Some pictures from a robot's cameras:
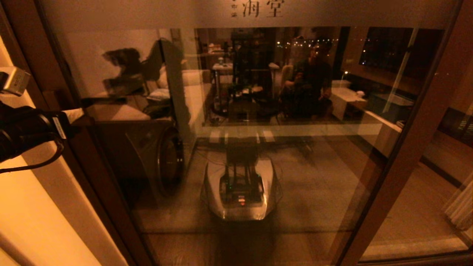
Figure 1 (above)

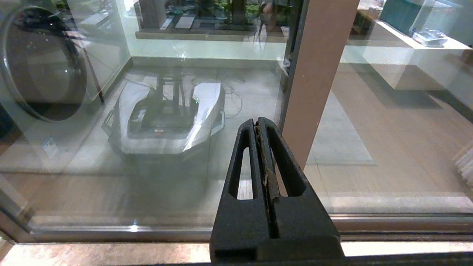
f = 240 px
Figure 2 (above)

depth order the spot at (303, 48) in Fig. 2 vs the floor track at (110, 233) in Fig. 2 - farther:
The floor track at (110, 233) in Fig. 2.
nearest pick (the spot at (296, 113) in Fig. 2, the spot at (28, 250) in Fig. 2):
The spot at (296, 113) in Fig. 2.
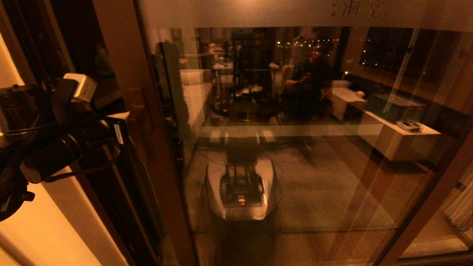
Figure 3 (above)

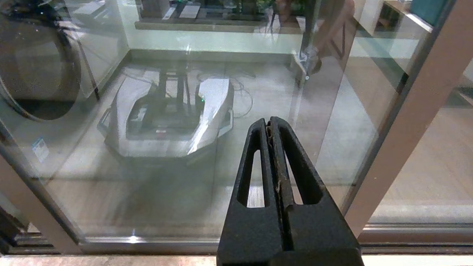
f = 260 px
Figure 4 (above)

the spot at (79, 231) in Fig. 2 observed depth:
983 mm.
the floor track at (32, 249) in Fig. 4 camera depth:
1001 mm.
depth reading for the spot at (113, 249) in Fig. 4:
1007 mm.
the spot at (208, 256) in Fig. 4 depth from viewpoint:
1007 mm.
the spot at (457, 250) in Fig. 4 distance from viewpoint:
926 mm.
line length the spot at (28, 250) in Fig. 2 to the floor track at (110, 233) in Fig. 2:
305 mm.
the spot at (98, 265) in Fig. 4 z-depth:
962 mm.
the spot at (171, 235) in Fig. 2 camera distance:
1004 mm.
